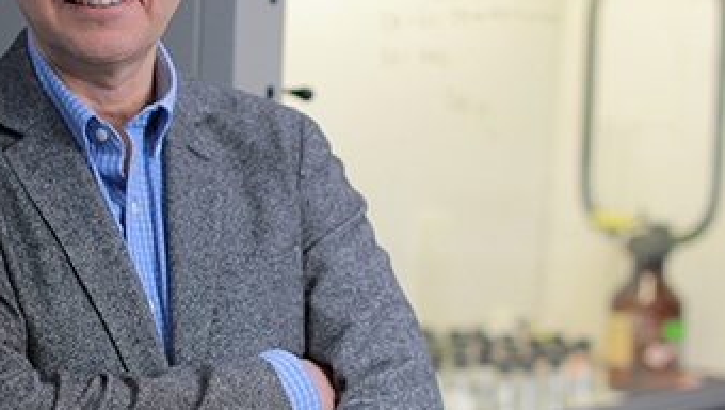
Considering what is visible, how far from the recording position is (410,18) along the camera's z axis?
2.36 metres

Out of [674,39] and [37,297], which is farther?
[674,39]

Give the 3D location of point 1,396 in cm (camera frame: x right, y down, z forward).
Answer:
(-28, 15, 106)

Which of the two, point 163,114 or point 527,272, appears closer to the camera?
point 163,114

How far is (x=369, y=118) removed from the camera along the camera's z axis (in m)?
2.25

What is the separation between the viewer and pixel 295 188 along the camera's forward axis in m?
1.31

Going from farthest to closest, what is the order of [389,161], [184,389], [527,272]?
[527,272]
[389,161]
[184,389]

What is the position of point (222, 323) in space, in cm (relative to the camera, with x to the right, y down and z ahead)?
(-13, 11, 123)

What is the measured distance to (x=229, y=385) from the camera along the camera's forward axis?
1.15m

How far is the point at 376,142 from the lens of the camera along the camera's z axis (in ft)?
7.49

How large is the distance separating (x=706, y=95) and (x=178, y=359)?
6.80ft

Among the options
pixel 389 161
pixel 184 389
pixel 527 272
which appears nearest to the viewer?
pixel 184 389

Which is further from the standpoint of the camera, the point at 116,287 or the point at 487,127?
the point at 487,127

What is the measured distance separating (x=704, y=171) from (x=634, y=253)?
0.30m

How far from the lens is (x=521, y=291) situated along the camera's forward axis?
9.00ft

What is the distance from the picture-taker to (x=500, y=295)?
269 centimetres

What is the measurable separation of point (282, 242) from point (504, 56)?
56.2 inches

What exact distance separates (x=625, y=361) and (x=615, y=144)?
474 millimetres

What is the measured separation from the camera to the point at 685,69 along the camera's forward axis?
3016 mm

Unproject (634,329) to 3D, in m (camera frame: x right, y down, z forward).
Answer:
(0.55, 0.25, 2.80)

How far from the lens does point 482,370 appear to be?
246 centimetres

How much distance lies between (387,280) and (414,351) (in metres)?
0.08

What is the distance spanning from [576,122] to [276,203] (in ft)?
5.51
